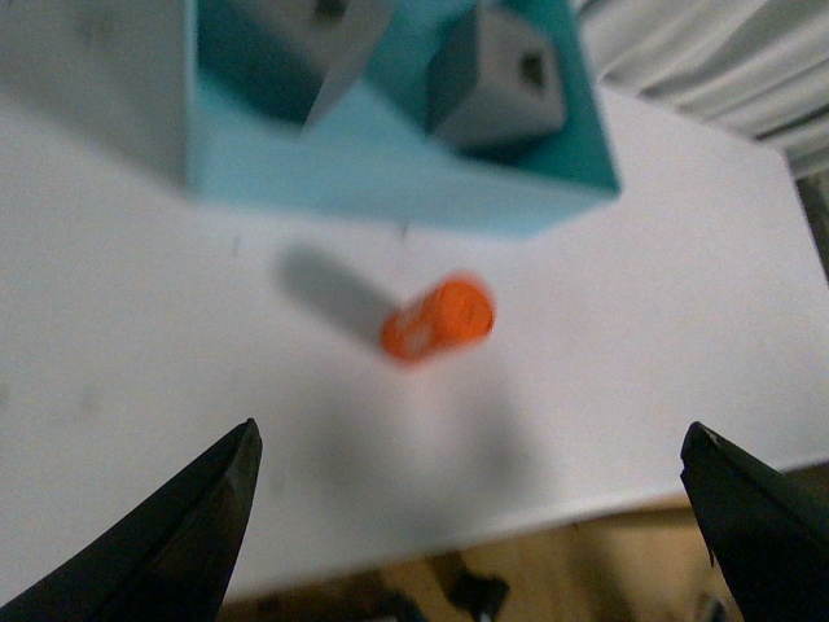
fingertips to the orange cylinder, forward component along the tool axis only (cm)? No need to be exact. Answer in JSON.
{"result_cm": 19}
